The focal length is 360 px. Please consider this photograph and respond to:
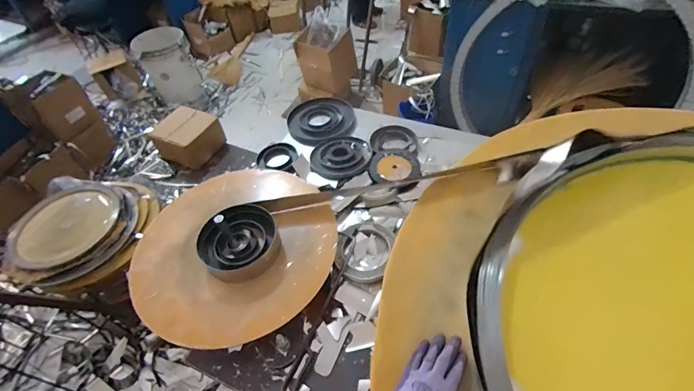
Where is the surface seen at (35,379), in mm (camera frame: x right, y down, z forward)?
(-1148, 678, 1316)

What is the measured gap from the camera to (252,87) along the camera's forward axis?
7.949 ft

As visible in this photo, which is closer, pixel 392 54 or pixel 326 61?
pixel 326 61

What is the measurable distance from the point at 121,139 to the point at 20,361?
50.73 inches

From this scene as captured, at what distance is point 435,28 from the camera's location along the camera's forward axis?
6.961 feet

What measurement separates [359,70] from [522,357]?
6.044 ft

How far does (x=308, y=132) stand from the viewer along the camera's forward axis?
3.300ft

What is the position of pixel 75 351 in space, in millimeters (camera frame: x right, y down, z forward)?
(-1069, 612, 1404)

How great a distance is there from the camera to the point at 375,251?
0.73 metres

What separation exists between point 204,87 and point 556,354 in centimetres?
238.8

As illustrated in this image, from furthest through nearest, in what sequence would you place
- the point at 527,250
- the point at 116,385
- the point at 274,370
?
the point at 116,385 → the point at 527,250 → the point at 274,370

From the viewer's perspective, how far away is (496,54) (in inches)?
62.59

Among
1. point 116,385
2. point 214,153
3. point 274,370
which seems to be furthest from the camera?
point 214,153

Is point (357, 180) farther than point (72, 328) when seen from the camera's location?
No

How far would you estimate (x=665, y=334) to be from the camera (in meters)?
0.77

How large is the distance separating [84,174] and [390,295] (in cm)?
217.0

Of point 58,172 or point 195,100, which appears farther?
point 195,100

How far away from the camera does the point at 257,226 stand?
27.90 inches

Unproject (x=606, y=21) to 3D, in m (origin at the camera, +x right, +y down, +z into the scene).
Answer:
(1.194, -0.798, 1.640)

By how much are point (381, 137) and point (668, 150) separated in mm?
633

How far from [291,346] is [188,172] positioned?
1411 millimetres

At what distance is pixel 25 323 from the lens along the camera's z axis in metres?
1.51

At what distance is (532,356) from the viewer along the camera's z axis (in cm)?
93.6
